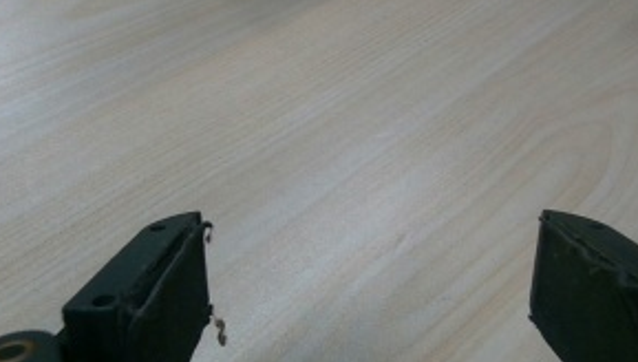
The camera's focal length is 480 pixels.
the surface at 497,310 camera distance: 14.1 cm
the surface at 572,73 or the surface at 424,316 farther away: the surface at 572,73
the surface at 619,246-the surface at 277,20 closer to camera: the surface at 619,246
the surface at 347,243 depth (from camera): 15.0 cm
